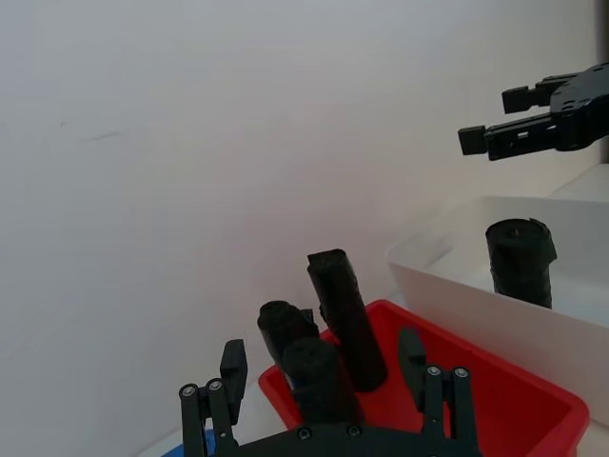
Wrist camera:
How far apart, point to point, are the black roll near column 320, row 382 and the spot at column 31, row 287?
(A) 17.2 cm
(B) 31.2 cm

(B) 31.2 cm

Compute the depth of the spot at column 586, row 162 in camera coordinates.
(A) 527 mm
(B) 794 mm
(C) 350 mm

(B) 794 mm

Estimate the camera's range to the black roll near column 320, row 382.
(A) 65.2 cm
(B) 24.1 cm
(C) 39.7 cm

(B) 24.1 cm

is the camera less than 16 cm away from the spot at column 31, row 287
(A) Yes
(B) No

(B) No

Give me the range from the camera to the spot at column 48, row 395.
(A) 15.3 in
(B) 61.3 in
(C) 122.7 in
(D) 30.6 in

(A) 15.3 in

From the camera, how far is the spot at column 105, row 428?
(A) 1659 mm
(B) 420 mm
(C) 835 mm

(B) 420 mm

